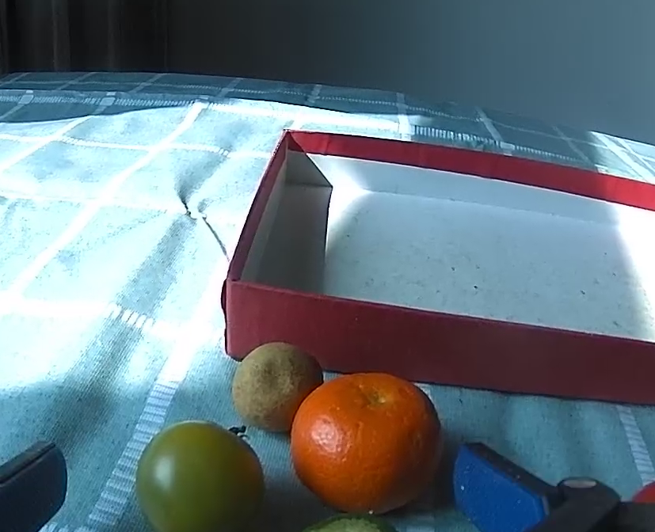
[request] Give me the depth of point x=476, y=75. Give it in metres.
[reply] 1.128 m
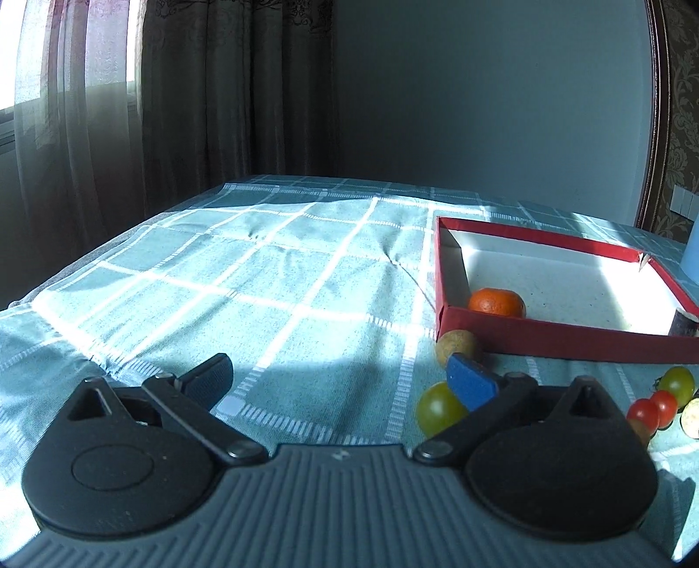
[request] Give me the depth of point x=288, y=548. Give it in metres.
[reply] 0.035 m
